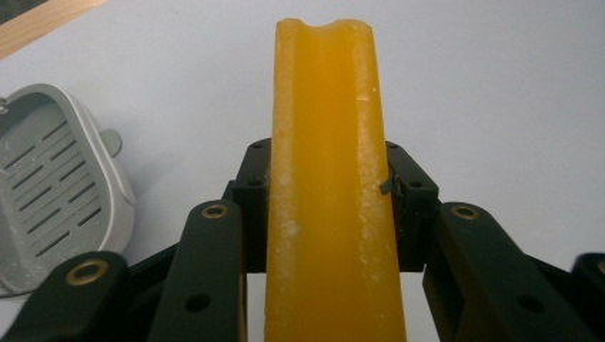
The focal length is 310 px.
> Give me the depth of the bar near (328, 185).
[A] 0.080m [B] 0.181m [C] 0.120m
A
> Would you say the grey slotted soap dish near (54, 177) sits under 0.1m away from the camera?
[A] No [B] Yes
A
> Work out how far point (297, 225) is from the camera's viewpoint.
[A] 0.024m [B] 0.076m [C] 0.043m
B
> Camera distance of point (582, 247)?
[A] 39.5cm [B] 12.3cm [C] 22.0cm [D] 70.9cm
C
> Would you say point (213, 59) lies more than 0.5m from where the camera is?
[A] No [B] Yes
A
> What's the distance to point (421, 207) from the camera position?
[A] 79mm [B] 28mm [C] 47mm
A
